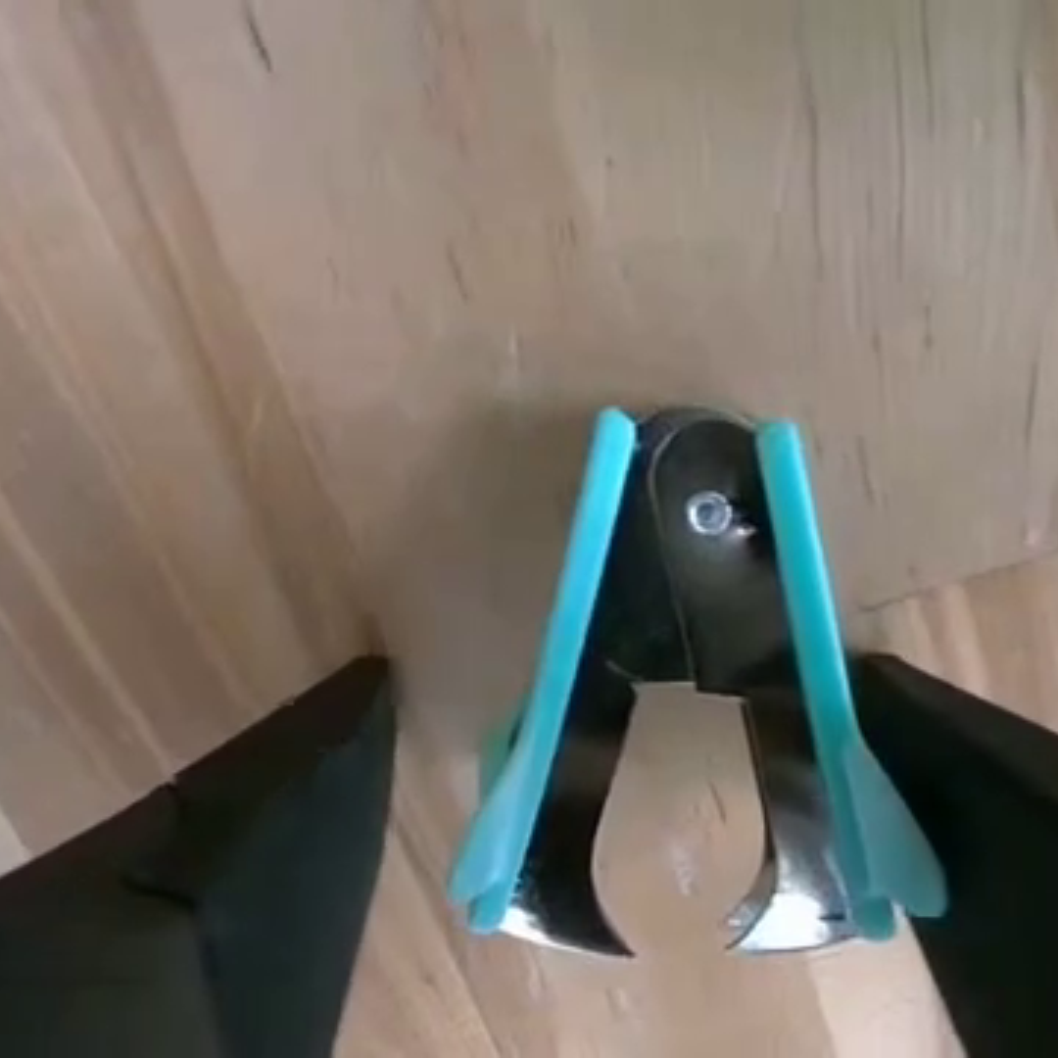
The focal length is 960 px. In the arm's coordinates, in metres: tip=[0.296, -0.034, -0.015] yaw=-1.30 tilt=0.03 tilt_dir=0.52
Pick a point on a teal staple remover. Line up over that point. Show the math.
Teal staple remover: at (695, 624)
Where the gripper would land: (635, 693)
Offset right in the picture ≈ 0.004 m
Offset up in the picture ≈ 0.014 m
Picture right, in the arm's axes = (cos(yaw), sin(yaw)) = (cos(-1.30), sin(-1.30)) = (0.267, -0.964)
Picture up, in the arm's axes = (-sin(yaw), cos(yaw)) = (0.964, 0.267)
Move = offset right × picture right + offset up × picture up = 0.004 × (0.267, -0.964) + 0.014 × (0.964, 0.267) = (0.015, 0.000) m
Goal = tip + move = (0.296, -0.034) + (0.015, 0.000) = (0.311, -0.034) m
Length of the move = √(0.015² + 0.000²) = 0.015 m
Lined up before moving (within 0.02 m)? 0.015 < 0.02, so yes
